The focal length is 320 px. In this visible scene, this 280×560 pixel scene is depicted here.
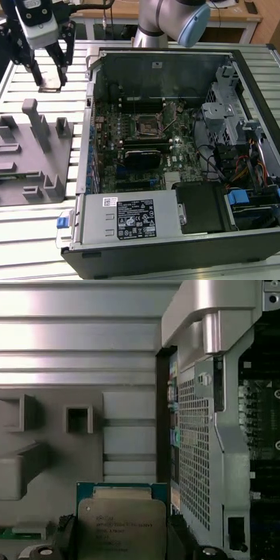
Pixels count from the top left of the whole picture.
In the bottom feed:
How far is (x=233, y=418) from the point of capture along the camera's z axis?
0.21m

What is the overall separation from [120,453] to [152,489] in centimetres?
20.2

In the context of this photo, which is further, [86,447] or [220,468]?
[86,447]

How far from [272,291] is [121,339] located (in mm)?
189

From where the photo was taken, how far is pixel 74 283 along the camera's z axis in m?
0.35

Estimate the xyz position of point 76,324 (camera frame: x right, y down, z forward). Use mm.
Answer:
(-73, -111, 356)

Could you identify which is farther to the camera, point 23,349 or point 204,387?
point 23,349

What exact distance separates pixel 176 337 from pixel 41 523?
9.51 inches

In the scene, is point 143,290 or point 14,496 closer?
point 14,496

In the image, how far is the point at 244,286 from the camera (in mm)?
199

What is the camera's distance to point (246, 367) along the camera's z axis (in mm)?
340

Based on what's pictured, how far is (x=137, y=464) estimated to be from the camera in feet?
1.20

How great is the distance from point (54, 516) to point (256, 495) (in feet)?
0.71

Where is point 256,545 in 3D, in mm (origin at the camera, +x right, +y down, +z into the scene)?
(113, 122, 329)

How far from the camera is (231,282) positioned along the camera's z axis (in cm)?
19.8

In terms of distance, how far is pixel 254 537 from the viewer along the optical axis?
1.133 ft

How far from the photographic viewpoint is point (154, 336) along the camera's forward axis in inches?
14.08
